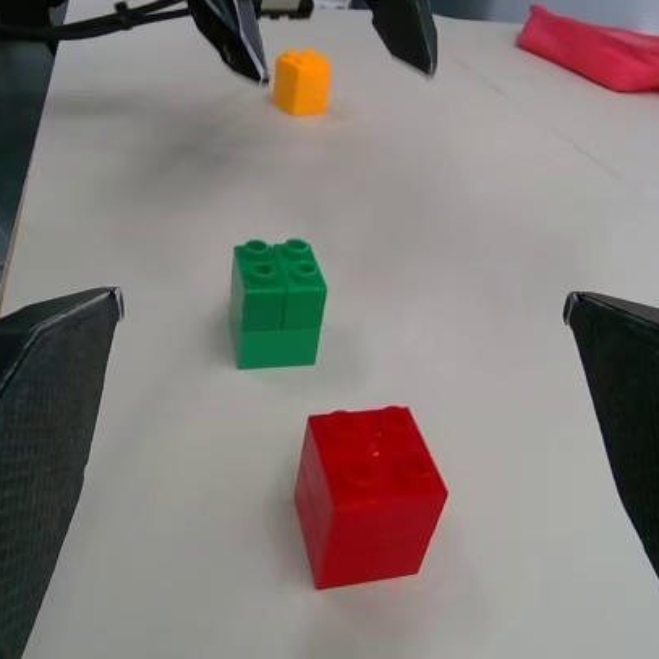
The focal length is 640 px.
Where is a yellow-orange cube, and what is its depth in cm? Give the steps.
Location: (300, 81)
Edge pixels: (300, 115), (304, 49)
Size in pixels = sqrt((304 - 300)^2 + (115 - 49)^2) = 66 px
Real size ≈ 4.5 cm
Distance from the camera = focal length * real size / size in pixels = 640 * 4.5 / 66 = 43.6 cm
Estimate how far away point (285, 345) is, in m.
0.236
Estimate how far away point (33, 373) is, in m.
0.070
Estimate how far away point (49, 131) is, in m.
0.382
